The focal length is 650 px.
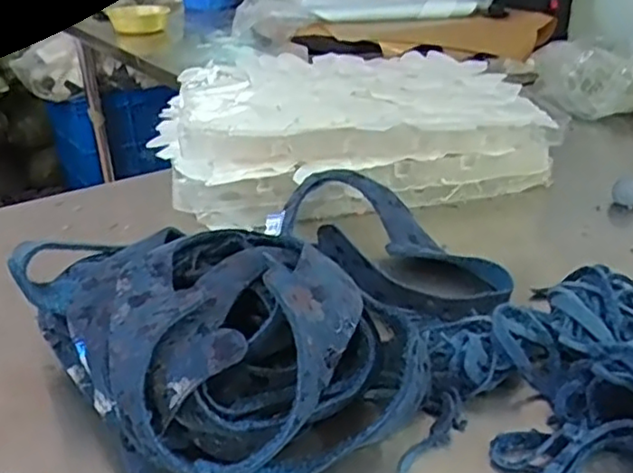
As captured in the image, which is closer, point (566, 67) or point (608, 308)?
point (608, 308)

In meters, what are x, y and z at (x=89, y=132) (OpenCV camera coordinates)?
(-0.914, -0.420, 2.611)

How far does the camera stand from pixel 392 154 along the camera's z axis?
0.758 metres

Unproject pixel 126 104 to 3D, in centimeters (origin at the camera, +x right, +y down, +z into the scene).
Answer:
(-77.2, -53.7, 263.4)

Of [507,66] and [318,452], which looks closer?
[318,452]

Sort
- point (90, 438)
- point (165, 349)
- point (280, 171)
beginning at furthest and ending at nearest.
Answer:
point (280, 171) → point (90, 438) → point (165, 349)

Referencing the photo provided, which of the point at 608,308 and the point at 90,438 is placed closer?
the point at 90,438

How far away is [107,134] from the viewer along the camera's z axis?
8.555 ft

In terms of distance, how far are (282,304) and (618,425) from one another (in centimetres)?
23.2

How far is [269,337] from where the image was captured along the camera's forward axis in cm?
43.5

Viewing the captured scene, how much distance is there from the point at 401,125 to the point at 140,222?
1.058ft

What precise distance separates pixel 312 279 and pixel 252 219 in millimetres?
301

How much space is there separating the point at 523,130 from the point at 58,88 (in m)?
2.150

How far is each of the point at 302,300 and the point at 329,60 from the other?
69.9 cm

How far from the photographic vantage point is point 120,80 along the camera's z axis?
2.538 meters

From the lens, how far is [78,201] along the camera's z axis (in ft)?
2.656

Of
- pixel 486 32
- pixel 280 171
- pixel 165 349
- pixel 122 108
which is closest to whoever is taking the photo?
pixel 165 349

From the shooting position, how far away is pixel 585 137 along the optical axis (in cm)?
112.3

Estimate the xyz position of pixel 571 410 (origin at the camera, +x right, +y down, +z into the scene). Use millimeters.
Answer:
(175, 120, 447)

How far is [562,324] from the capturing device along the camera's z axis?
512mm

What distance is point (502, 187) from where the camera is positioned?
0.835 meters

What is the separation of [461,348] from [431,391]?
39 mm

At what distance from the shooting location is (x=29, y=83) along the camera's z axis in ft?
8.096
